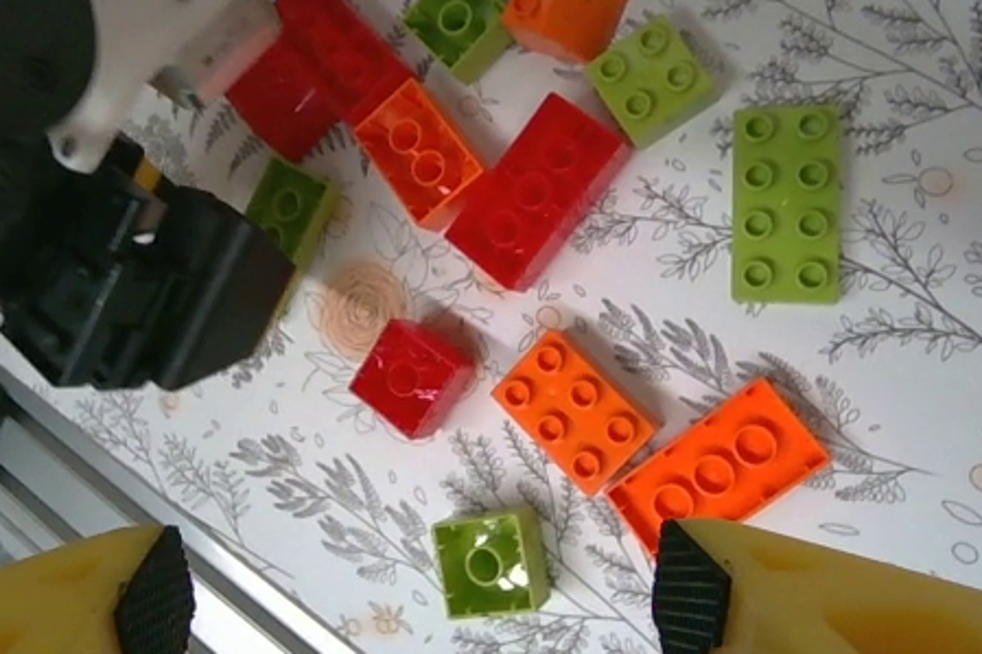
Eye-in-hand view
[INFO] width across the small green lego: 3.6 centimetres
